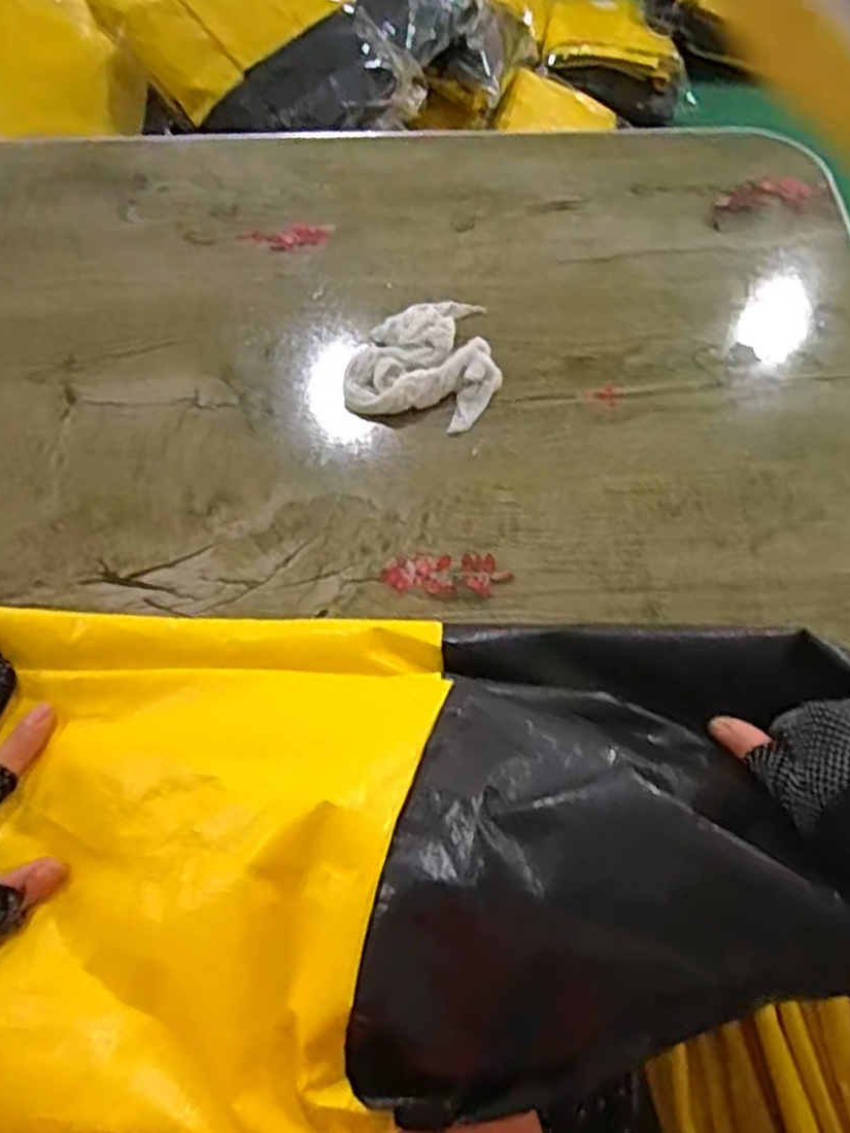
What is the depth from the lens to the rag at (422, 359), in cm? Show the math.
Opposite edges: (343, 380), (503, 379)
True size parallel to the image plane ~ 10.6 cm
Apparent size = sqrt((503 - 343)**2 + (380 - 379)**2) = 160 px
Focal length ~ 790 px
Distance = focal length * true size / apparent size = 790 * 10.6 / 160 = 52.3 cm
